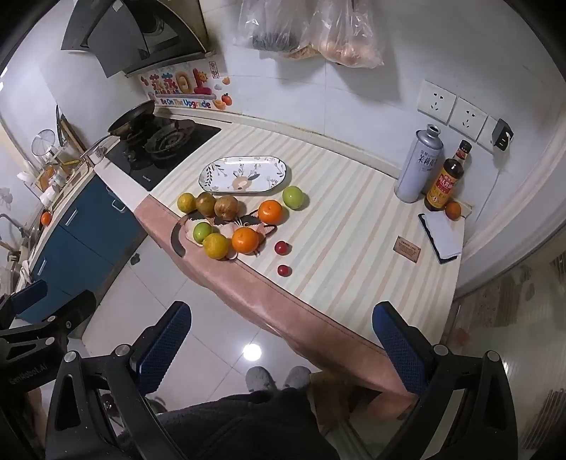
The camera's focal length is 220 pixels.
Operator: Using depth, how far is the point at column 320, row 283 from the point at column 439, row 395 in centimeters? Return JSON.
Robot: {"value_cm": 44.4}
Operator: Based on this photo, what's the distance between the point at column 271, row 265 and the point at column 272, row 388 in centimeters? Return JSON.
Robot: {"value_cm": 85.9}
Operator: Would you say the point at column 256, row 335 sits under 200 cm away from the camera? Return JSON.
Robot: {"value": true}
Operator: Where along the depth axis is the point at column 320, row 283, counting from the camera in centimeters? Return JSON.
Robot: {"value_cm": 48.2}
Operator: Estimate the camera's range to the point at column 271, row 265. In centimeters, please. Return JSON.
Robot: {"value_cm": 51.5}
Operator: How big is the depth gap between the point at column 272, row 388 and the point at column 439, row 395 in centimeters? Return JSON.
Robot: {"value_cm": 92.8}
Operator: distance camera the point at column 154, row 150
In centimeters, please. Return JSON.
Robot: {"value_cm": 77.3}
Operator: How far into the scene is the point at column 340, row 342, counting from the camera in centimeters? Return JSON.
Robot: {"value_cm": 41.4}
